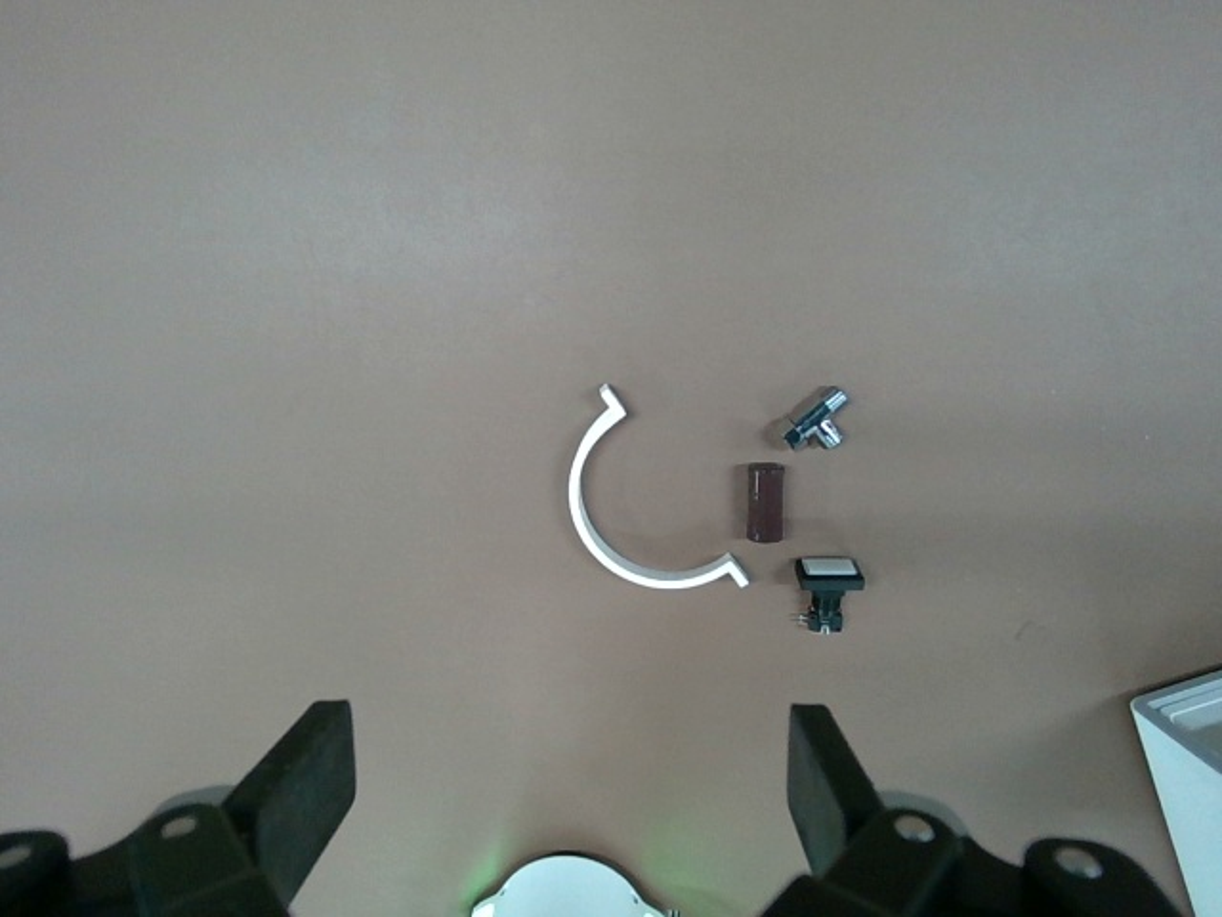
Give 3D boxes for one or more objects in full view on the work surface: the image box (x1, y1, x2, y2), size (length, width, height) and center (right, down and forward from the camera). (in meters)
brown cylinder: [747, 462, 785, 543], [0.061, 0.027, 0.024], [0.124, 0.035, 0.604] m
black clamp mount: [794, 556, 865, 634], [0.065, 0.050, 0.033], [0.178, 0.114, 0.612] m
white curved plastic piece: [569, 384, 748, 590], [0.194, 0.092, 0.021], [0.020, 0.046, 0.614] m

